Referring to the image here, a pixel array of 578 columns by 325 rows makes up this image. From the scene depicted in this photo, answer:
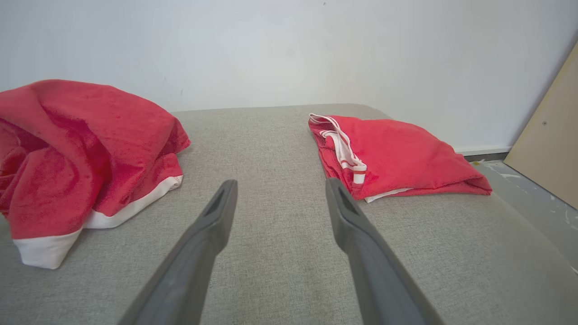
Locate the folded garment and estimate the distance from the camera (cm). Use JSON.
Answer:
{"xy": [398, 153], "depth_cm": 27.3}

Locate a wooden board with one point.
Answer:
(548,144)

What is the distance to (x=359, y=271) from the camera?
2.95 inches

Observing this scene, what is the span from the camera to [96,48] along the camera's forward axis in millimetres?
503

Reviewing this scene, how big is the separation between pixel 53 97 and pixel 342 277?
0.289m

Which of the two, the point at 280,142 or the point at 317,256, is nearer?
the point at 317,256

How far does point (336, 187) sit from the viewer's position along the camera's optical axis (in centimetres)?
10.4

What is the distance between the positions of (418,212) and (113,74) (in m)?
0.716

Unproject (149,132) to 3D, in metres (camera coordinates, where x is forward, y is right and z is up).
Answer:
(0.227, -0.145, 0.048)

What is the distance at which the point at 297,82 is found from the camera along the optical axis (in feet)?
2.071

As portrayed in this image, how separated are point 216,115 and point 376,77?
49.4 cm

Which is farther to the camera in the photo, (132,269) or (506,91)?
(506,91)

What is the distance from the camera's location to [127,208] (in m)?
0.207

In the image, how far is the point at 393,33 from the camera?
1.962 feet

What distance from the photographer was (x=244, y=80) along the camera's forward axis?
604 mm

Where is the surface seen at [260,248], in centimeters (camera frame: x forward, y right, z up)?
(20.0, -2.7, -6.2)

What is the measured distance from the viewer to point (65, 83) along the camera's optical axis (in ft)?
0.637

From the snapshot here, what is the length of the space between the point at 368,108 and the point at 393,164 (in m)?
0.335

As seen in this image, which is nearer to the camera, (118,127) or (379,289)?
(379,289)
